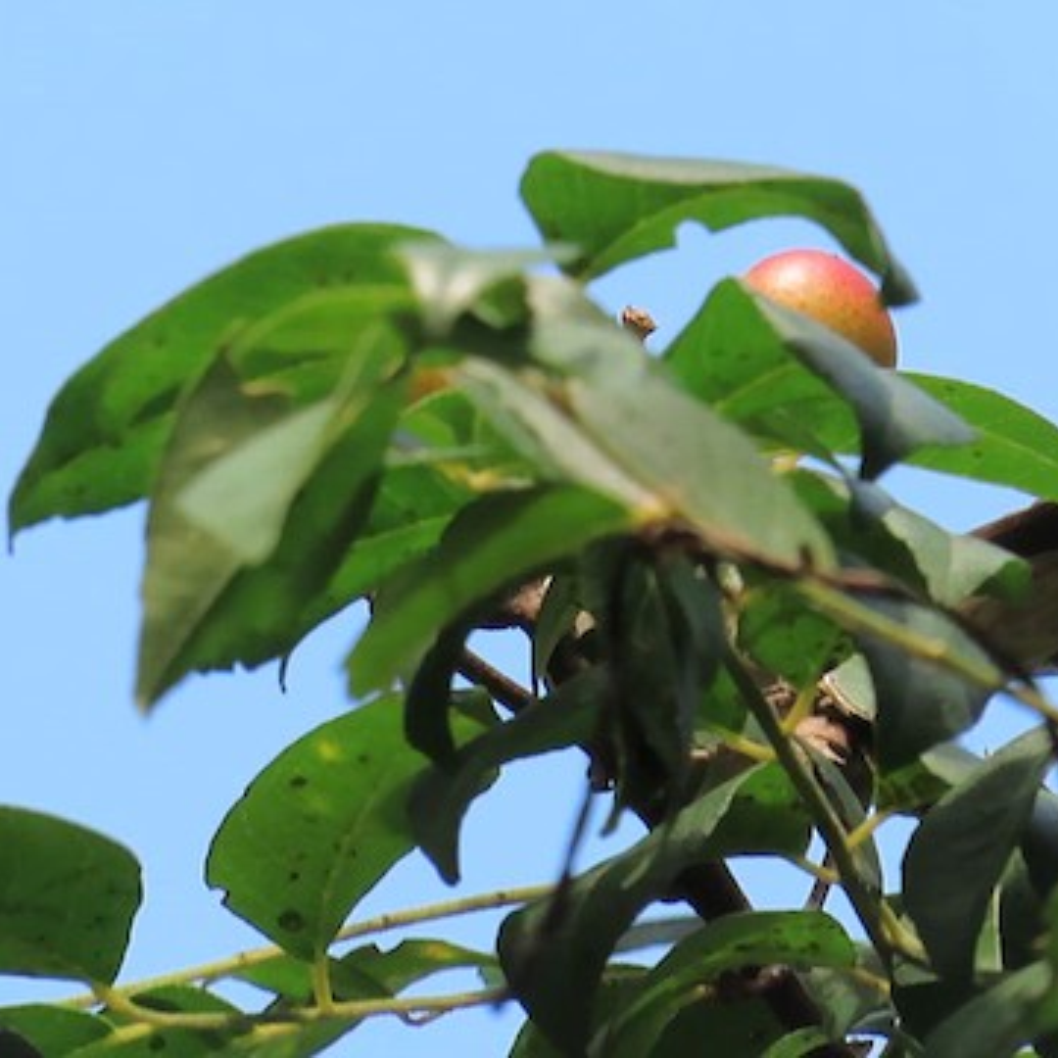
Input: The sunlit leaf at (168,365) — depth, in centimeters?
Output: 52.0 cm
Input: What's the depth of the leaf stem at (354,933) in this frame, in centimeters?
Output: 64.4 cm
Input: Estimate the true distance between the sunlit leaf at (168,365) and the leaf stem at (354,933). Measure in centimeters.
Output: 15.3 cm
